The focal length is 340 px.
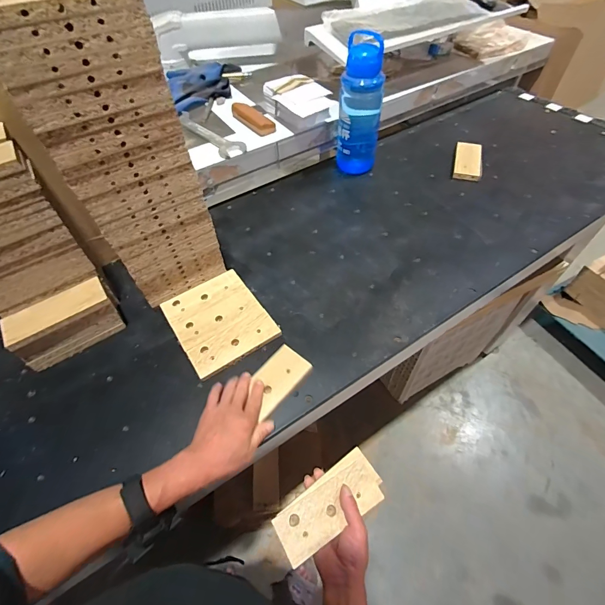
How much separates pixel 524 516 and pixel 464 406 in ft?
1.335

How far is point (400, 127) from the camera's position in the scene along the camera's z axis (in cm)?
106.5

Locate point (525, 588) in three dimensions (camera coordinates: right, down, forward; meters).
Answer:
(0.724, 0.929, 1.098)

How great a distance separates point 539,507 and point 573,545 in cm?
12.5

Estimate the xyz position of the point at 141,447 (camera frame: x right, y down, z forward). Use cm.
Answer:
(-25.7, 23.1, 54.1)

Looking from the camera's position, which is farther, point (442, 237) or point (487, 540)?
point (487, 540)

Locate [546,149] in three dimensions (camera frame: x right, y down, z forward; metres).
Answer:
(0.685, -0.431, 0.951)

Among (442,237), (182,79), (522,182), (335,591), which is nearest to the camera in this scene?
(335,591)

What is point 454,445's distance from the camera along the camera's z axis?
1347 mm

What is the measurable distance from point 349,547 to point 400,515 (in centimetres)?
88.8

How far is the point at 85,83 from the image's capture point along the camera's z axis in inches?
15.06

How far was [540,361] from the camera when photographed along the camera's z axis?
60.70 inches

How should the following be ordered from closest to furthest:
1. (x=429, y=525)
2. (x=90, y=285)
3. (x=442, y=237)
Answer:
(x=90, y=285), (x=442, y=237), (x=429, y=525)

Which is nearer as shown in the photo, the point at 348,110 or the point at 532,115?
the point at 348,110

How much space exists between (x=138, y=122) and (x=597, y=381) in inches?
74.68

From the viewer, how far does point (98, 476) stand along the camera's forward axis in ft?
1.672

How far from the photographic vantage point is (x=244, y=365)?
0.612 metres

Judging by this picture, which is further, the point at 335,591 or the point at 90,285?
the point at 90,285

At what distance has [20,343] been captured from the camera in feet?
1.804

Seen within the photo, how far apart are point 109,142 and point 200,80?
721 mm

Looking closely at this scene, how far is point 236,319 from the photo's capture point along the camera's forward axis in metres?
0.650

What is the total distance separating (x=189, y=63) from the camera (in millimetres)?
1107

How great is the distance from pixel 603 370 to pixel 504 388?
40.3 centimetres
